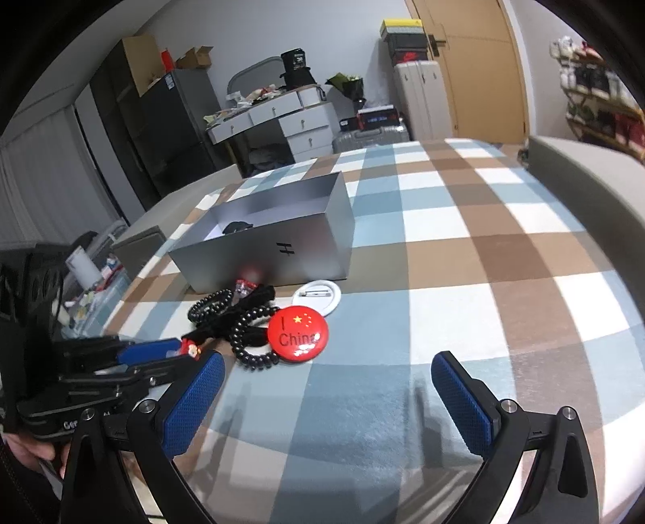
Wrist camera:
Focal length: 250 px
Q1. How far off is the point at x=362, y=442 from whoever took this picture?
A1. 10.9 centimeters.

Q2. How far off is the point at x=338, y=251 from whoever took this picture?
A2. 18.9 centimeters.

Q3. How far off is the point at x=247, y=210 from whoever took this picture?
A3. 28.0 centimeters.

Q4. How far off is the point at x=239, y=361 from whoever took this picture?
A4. 17.2 centimeters.

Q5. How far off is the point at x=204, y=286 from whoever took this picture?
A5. 24.6 centimeters.

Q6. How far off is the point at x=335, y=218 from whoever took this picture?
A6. 19.0 centimeters.

